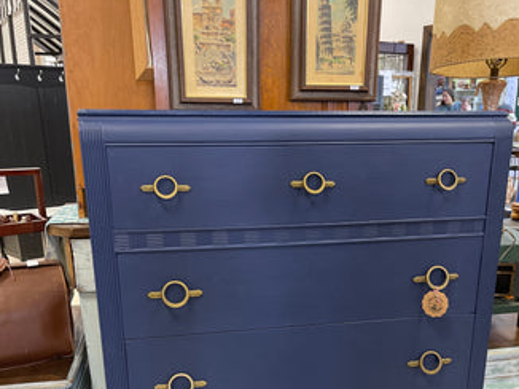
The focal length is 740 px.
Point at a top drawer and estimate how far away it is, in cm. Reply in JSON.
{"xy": [276, 193], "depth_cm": 150.3}
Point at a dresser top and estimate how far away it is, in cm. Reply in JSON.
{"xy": [292, 126], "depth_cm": 147.4}
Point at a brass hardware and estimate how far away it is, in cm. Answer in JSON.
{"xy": [172, 303], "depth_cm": 151.5}
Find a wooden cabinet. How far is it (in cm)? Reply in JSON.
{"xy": [290, 353], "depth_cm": 161.9}
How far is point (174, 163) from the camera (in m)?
1.44
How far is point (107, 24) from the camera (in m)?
2.16
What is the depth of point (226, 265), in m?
1.52
